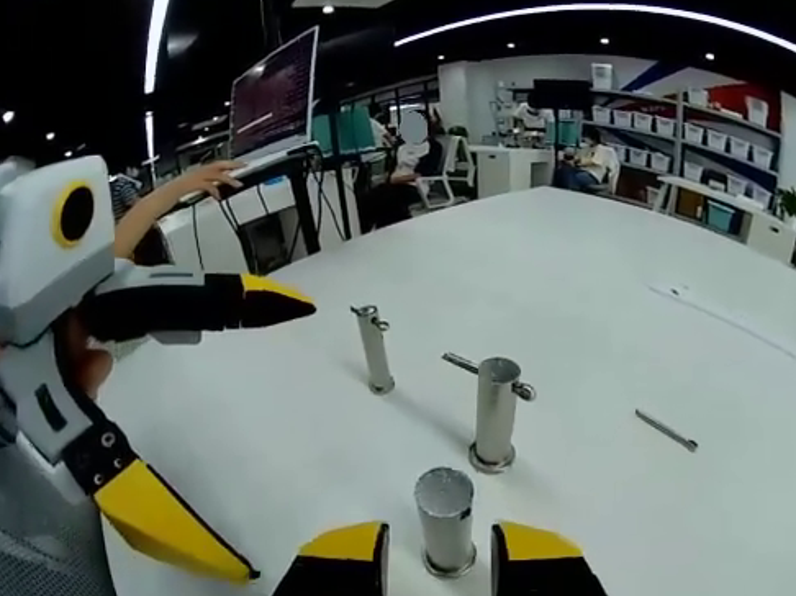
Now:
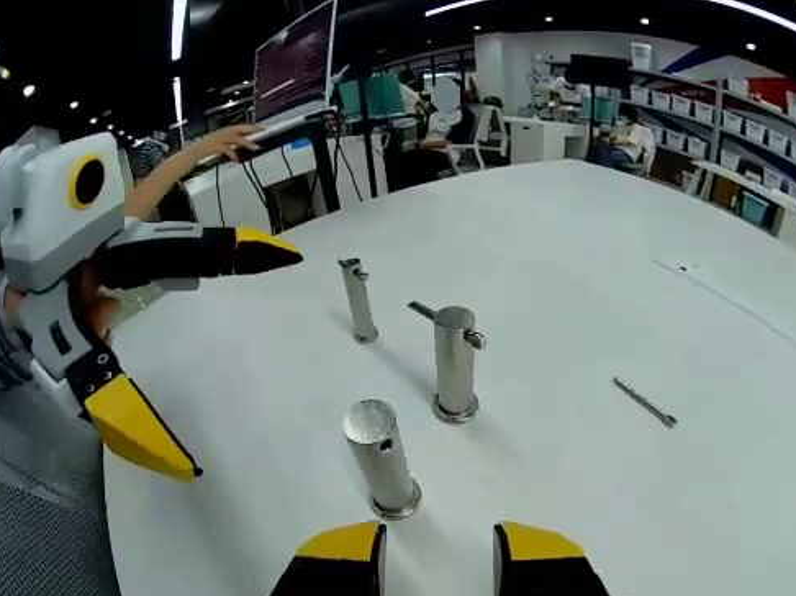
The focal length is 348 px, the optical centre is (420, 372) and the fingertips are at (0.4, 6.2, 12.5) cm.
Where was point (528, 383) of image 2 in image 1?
[555, 425]
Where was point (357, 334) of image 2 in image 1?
[373, 385]
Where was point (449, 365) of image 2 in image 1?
[490, 417]
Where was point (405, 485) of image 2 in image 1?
[465, 546]
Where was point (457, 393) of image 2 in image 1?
[496, 443]
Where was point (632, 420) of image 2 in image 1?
[657, 450]
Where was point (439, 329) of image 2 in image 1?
[485, 383]
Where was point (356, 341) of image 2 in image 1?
[371, 391]
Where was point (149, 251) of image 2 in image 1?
[144, 299]
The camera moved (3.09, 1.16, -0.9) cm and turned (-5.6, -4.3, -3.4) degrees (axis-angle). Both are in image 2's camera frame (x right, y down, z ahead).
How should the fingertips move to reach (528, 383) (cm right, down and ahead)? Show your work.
In image 1: (555, 425)
Lens distortion: too large to triangulate
Depth ≈ 21.0 cm
Right of the camera ≈ 6.7 cm
Down from the camera ≈ 0.7 cm
From the fingertips = (right, down, depth) - fingertips = (6.7, 0.7, 21.0) - (0.4, 6.2, 12.5) = (6.3, -5.5, 8.5) cm
Between the fingers? no
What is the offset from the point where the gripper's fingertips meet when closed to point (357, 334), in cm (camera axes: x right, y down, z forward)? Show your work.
In image 1: (373, 385)
Lens distortion: small
With the camera's turn undone = (373, 385) rotated by (5.6, 4.3, 3.4) degrees = (400, 349)
Disparity in x = 400 - 357 = 43 px
Pixels from centre = 400 - 420 = -20 px
Depth = (focal length * move right - pixels from centre * move ahead) / disparity = (348 * 3.09 - (-20) * (-0.9)) / 43 = (1075.32 - 18) / 43 = 1057.32 / 43 = 24.6 cm
Right of the camera = (x - centre x) * depth / focal length = (357 - 420) * 24.6 / 348 = -4.5 cm
Down from the camera = (y - centre y) * depth / focal length = (334 - 372) * 24.6 / 348 = -2.7 cm
From the fingertips = (right, down, depth) - fingertips = (-4.5, -2.7, 24.6) - (0.4, 6.2, 12.5) = (-4.9, -8.9, 12.1) cm
Between the fingers? no
